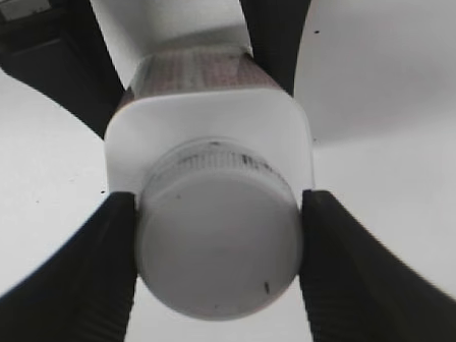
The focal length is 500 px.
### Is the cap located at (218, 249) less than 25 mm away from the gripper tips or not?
Yes.

